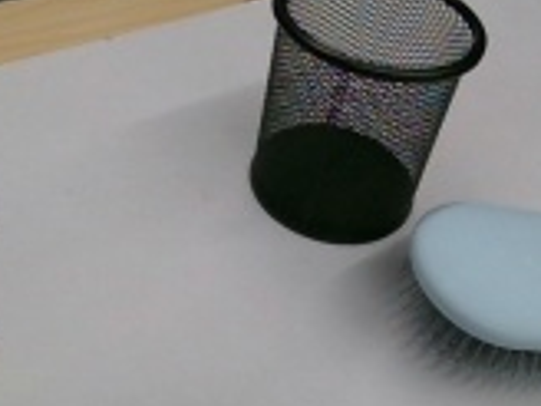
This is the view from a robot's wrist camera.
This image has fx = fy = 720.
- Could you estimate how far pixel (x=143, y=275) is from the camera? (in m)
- 0.306 m
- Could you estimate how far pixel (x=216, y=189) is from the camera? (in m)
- 0.350 m
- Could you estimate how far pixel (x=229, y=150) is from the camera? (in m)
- 0.373 m
